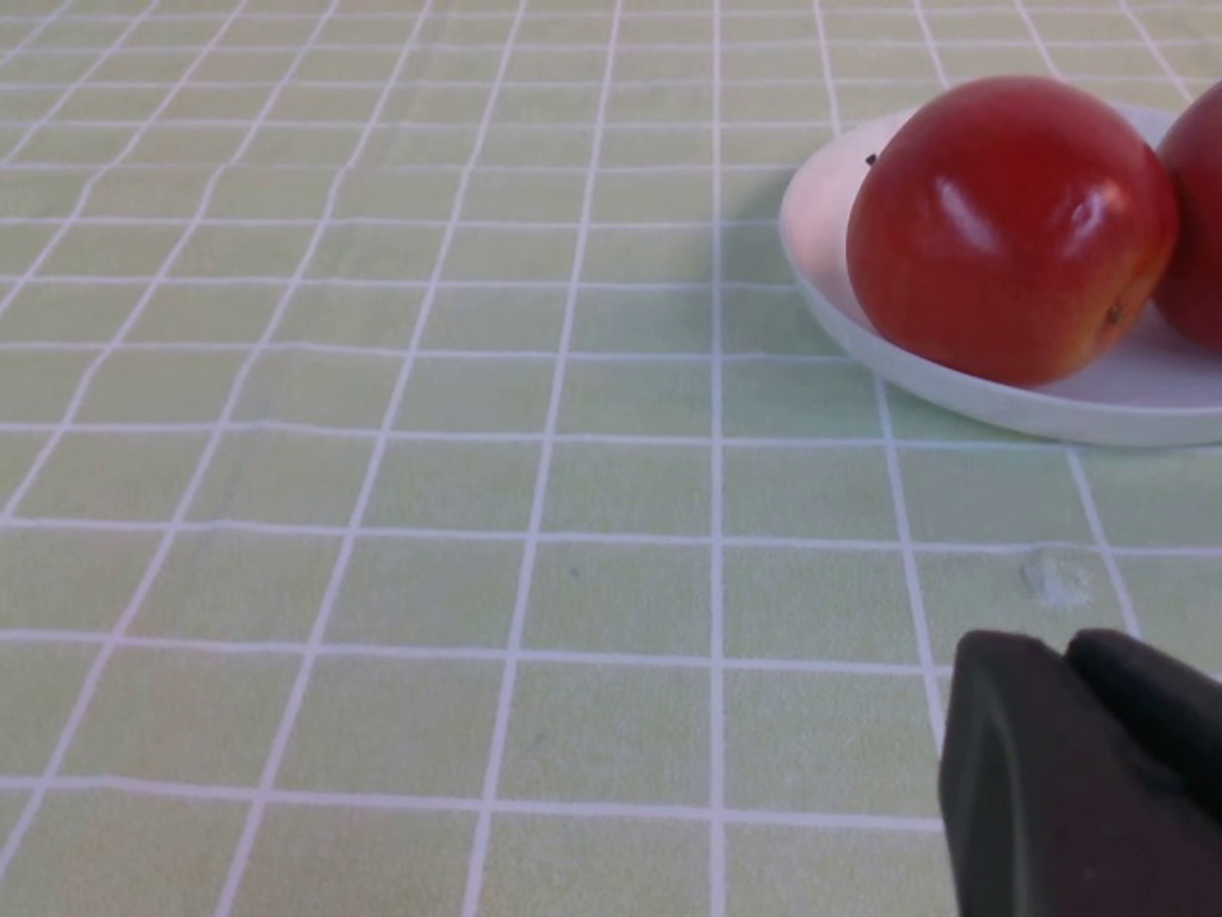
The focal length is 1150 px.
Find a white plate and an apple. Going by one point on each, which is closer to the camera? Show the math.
White plate: at (1152, 392), depth ~ 32.8 cm
Apple: at (1016, 218), depth ~ 28.4 cm
Depths: 28.4 < 32.8
Answer: apple
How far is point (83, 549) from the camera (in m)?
0.31
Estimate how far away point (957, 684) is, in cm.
11.3
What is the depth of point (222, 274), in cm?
40.4
